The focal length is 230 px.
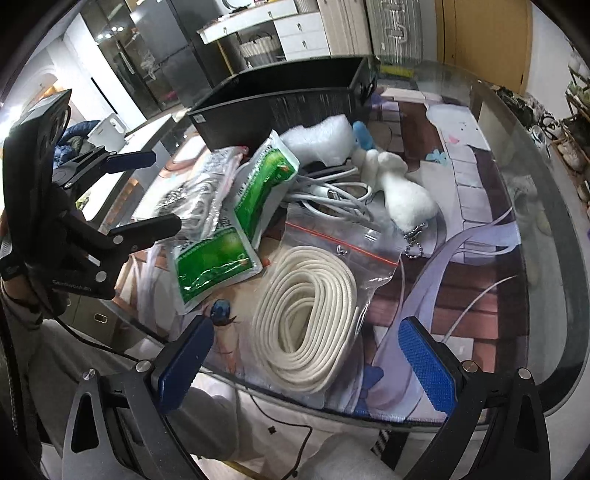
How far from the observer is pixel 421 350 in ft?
0.265

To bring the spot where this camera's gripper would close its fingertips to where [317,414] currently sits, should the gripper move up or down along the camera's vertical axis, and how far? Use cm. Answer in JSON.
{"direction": "down", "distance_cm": 5.7}

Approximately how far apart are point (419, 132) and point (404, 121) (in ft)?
0.088

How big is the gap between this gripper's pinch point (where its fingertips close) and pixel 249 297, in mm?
46

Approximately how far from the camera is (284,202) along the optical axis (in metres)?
0.164

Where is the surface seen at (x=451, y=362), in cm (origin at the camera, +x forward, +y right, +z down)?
(6.5, 5.4, 4.0)

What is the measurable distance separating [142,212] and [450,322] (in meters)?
0.343

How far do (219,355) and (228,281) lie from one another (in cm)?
5.5

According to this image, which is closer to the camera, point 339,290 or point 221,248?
point 339,290

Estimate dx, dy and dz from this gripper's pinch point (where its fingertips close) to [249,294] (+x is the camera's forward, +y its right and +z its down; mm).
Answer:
(24, -40, -10)

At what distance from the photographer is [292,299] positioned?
0.429 feet

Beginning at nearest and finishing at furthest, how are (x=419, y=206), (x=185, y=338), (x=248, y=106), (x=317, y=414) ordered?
1. (x=185, y=338)
2. (x=317, y=414)
3. (x=419, y=206)
4. (x=248, y=106)

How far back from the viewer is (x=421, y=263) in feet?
0.446

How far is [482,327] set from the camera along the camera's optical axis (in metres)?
0.106

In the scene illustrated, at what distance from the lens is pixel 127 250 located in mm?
111

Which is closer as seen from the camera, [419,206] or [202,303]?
[419,206]

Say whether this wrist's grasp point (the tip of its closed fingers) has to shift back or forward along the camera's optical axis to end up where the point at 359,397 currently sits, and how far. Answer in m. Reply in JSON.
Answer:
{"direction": "back", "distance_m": 0.021}

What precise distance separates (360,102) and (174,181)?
0.779 feet

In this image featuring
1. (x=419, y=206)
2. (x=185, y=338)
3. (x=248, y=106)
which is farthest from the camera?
(x=248, y=106)

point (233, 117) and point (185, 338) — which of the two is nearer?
point (185, 338)

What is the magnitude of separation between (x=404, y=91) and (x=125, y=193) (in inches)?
19.14

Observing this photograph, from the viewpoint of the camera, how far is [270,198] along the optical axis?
156 mm

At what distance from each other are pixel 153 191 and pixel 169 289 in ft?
0.565

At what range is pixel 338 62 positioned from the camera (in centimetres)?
18.2

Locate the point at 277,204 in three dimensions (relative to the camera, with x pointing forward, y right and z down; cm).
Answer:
(16.1, -2.0, -3.7)

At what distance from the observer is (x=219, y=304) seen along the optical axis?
0.154m

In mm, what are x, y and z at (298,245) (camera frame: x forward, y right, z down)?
(154, -5, -7)
